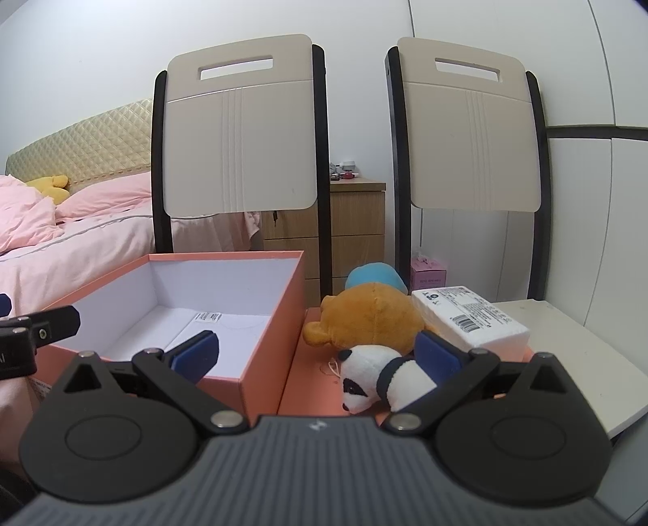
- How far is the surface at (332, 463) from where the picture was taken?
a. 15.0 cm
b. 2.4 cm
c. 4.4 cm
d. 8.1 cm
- c.
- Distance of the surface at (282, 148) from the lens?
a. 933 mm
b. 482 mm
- b.
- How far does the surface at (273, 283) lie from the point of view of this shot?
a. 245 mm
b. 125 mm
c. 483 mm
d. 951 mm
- c.
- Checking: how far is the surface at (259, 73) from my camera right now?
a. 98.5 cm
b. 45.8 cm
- b.
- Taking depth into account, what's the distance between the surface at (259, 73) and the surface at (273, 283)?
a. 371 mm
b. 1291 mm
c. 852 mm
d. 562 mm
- a.
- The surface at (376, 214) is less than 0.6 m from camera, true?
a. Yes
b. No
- b.
